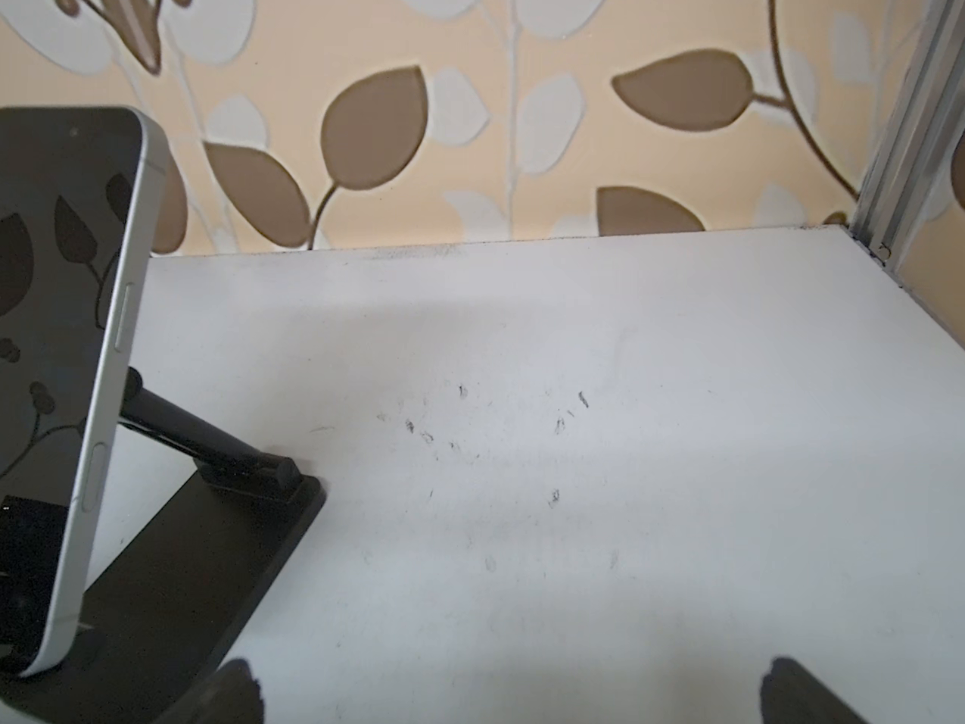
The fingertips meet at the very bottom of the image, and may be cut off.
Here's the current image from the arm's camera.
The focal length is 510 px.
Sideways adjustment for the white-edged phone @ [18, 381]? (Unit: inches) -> 5.5 inches left.
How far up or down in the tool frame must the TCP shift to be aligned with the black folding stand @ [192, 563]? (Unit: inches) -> 2.7 inches down.
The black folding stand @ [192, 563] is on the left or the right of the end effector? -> Left.
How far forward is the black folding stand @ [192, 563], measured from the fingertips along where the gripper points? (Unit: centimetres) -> ~10.4 centimetres.
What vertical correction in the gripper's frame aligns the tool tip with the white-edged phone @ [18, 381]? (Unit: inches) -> 1.1 inches up.
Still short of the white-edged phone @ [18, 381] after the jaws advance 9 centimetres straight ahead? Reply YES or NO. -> NO.
